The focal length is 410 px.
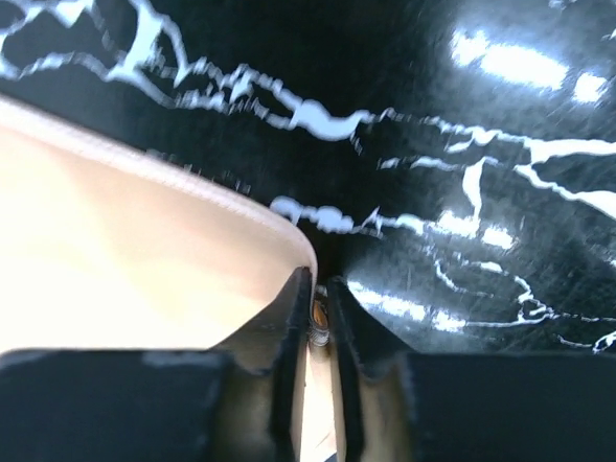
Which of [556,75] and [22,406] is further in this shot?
[556,75]

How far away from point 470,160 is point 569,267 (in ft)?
0.175

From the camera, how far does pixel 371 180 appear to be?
12.8 centimetres

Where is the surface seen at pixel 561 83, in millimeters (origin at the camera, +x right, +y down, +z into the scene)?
(66, -39, 103)

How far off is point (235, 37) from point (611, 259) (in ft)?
0.442

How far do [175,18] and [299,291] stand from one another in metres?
0.085

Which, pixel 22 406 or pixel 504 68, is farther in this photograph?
pixel 504 68

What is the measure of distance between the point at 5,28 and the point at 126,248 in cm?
7.7

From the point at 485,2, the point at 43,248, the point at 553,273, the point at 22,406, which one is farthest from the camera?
the point at 43,248

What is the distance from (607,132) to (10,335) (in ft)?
0.843

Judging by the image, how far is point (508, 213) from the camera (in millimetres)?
126

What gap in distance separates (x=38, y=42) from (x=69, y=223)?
0.063m

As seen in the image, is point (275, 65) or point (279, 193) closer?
point (275, 65)

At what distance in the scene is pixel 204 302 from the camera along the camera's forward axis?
0.167m

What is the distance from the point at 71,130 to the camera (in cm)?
13.4

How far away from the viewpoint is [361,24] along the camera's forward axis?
0.342 ft

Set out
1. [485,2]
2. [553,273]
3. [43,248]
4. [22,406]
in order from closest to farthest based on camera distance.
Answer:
1. [22,406]
2. [485,2]
3. [553,273]
4. [43,248]

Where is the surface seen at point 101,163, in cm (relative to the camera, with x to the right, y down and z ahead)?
(-6.9, -2.3, 13.9)

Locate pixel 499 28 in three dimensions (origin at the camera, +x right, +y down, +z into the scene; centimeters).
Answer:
(4.8, -5.0, 9.9)

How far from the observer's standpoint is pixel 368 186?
0.129 meters

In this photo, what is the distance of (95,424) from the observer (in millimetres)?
32

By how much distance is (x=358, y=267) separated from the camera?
14.7 centimetres

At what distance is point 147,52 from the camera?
0.118 m
